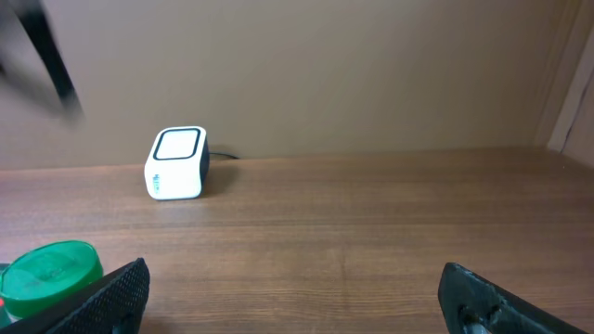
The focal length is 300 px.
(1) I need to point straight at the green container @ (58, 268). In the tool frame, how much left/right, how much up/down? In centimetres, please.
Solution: left: 19.4 centimetres and down: 10.7 centimetres
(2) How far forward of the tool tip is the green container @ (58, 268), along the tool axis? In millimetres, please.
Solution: 115 millimetres
